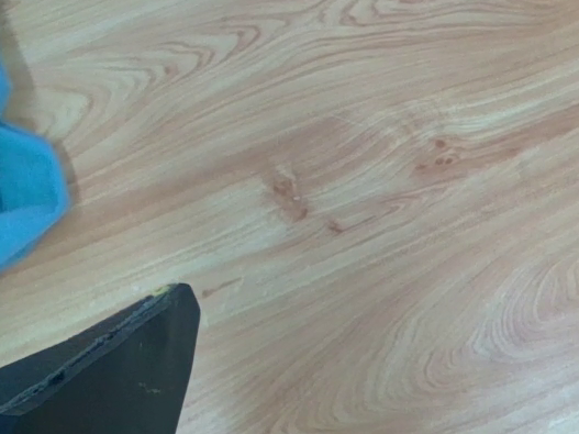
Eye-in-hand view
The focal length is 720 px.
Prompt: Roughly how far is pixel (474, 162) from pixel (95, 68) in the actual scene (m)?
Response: The distance is about 0.219 metres.

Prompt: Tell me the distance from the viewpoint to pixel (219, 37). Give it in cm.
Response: 42.1 centimetres or so.

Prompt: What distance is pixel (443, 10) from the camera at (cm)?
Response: 42.5 centimetres, roughly.

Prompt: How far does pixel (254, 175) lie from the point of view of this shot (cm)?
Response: Looks like 40.0 centimetres.

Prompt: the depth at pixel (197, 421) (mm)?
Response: Pixel (197, 421) sits about 368 millimetres away.

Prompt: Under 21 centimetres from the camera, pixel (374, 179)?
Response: no

